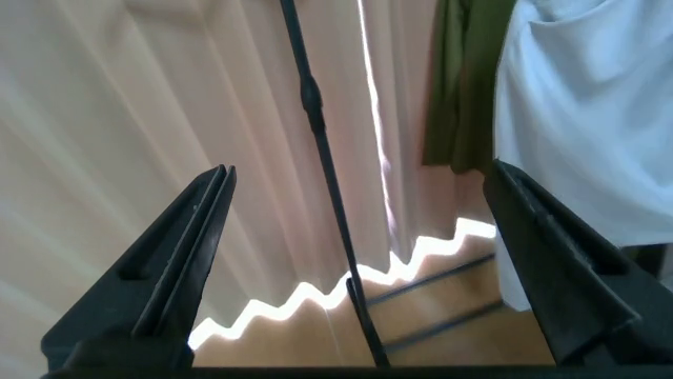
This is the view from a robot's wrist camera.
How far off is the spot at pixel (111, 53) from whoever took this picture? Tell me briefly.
The camera is 59.5 cm from the spot at pixel (111, 53).
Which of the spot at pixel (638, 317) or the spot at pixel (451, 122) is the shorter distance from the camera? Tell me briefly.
the spot at pixel (638, 317)
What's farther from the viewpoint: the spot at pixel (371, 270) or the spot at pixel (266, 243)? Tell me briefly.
The spot at pixel (371, 270) is more distant.
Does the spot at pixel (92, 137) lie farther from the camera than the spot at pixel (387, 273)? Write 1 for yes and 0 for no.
0
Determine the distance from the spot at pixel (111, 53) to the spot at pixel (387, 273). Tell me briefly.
~100.4 cm
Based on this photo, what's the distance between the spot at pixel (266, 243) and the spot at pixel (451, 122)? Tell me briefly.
I'd say 60.0 cm.
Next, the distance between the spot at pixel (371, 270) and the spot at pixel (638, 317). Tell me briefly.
About 118.8 cm.
